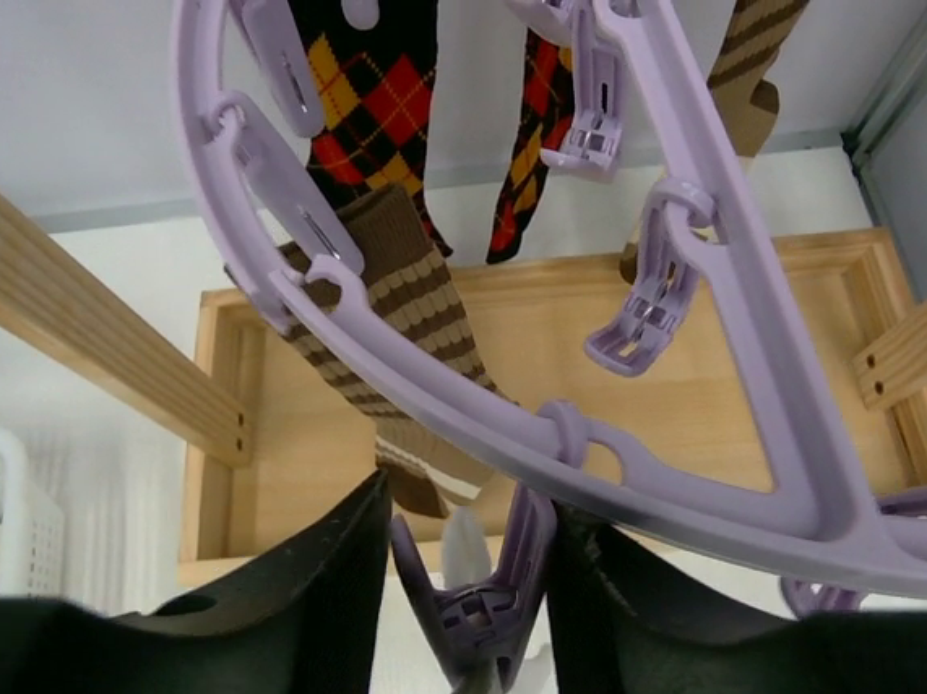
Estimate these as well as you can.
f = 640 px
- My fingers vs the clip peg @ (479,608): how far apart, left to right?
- Right by 4 mm
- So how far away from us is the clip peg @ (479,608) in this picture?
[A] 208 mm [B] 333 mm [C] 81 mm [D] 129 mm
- [D] 129 mm
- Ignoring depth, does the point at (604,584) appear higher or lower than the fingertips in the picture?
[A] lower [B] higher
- [A] lower
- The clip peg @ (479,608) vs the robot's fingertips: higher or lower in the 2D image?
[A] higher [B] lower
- [B] lower
